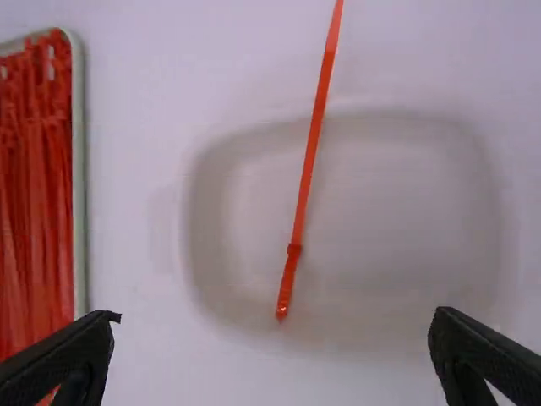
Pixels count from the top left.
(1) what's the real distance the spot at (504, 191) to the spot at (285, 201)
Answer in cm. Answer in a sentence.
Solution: Taking depth into account, the spot at (504, 191) and the spot at (285, 201) are 13.3 cm apart.
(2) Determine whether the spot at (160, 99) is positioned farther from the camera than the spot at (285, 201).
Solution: yes
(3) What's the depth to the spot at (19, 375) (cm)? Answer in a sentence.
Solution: From the viewpoint of this photo, the spot at (19, 375) is 6.2 cm away.
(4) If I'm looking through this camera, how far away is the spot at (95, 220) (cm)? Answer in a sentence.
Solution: The depth of the spot at (95, 220) is 29.5 cm.
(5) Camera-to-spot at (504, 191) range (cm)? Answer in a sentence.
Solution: Along the camera's viewing axis, the spot at (504, 191) is 19.1 cm out.
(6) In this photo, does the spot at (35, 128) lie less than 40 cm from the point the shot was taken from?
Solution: yes
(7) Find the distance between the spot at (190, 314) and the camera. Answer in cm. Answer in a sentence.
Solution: Along the camera's viewing axis, the spot at (190, 314) is 26.0 cm out.
